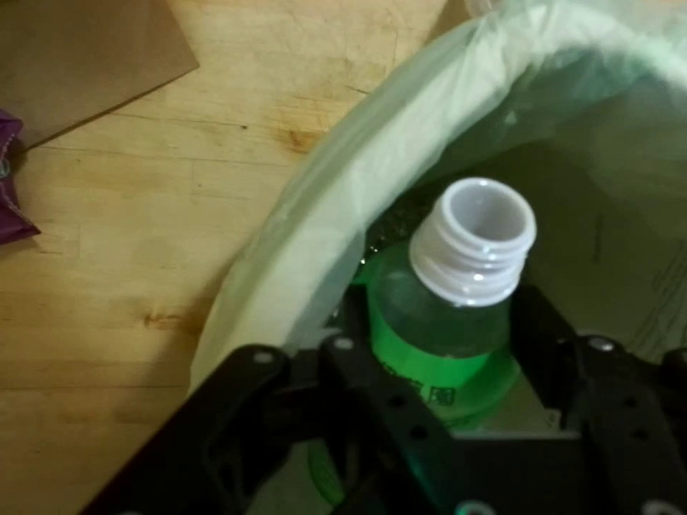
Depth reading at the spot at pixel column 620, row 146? 18.6 cm.
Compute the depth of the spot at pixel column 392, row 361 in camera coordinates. 15.1 cm.
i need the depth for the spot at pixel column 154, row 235 34.2 cm.
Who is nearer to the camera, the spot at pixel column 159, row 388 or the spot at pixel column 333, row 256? The spot at pixel column 333, row 256.
